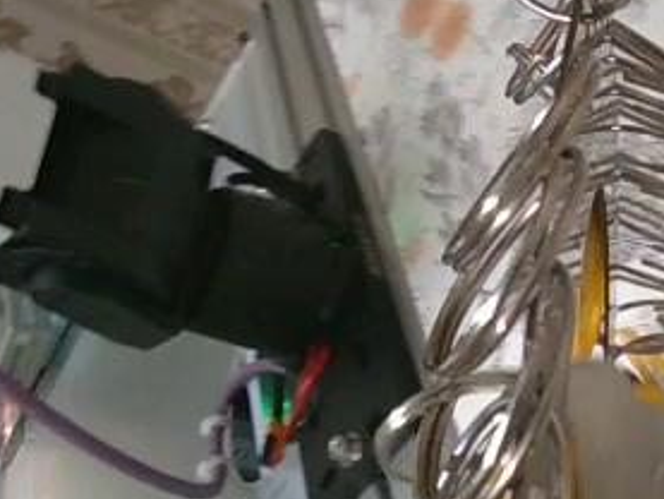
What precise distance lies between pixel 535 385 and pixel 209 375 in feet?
1.53

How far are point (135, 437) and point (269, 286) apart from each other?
0.28 meters

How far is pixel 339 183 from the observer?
0.45 metres

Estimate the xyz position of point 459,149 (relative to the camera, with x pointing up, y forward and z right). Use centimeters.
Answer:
(4.0, 37.8, 5.2)

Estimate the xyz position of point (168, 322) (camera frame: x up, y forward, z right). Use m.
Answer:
(-0.028, 0.370, -0.061)

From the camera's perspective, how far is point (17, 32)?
0.67 m

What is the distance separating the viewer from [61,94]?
344 millimetres

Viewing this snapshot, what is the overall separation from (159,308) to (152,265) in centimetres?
2.3

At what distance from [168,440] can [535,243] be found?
1.631ft

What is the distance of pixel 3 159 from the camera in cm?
32.7

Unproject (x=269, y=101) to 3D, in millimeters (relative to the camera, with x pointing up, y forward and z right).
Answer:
(91, 599, -37)

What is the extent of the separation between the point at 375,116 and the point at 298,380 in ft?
0.43

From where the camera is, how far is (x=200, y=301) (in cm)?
37.2

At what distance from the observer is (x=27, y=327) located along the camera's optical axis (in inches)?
33.54

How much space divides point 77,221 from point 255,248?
0.07 m

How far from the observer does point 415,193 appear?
399mm

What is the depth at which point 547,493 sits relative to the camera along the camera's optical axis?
0.267 feet

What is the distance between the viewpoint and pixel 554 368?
0.09 metres
